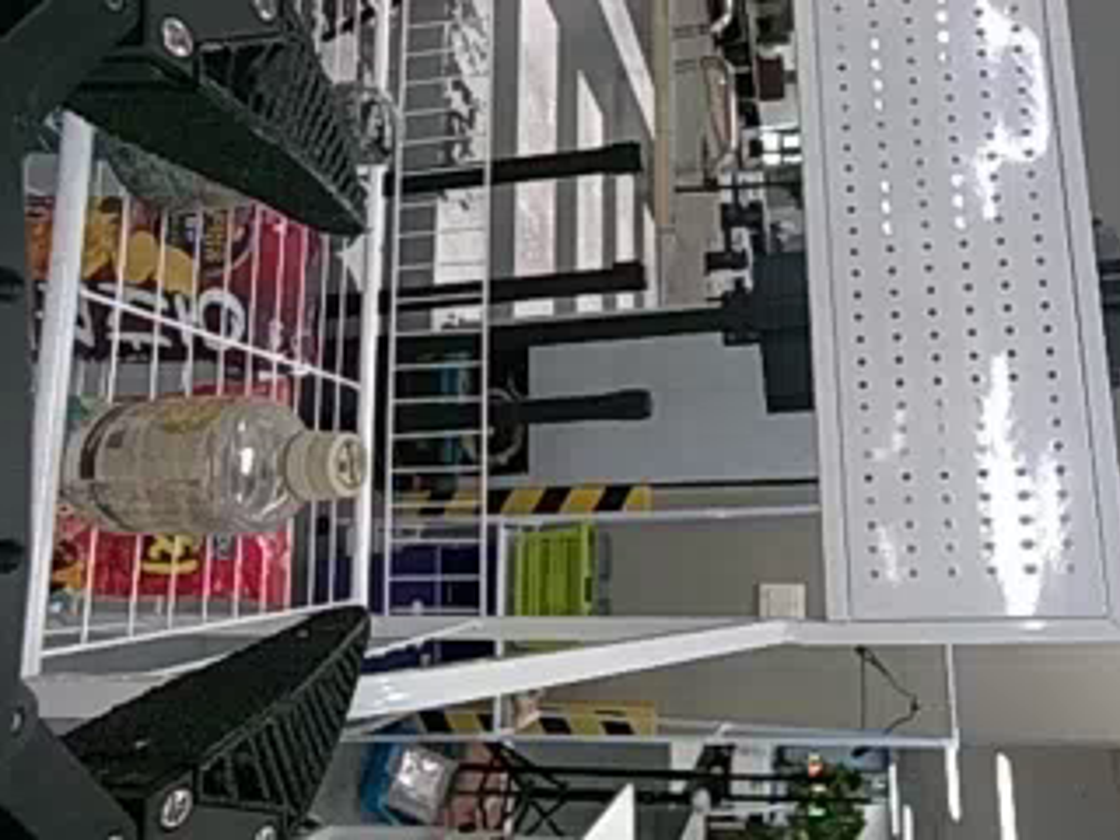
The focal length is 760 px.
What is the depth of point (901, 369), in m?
0.519
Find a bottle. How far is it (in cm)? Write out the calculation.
Location: (201, 467)
Opposite edges: (64, 467), (365, 467)
Apparent size = 365 − 64 = 301 px
Actual size ≈ 12.9 cm
Depth = focal length × actual size ÷ apparent size = 760 × 12.9 ÷ 301 = 32.6 cm
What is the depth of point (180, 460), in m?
0.320
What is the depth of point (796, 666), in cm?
203.4
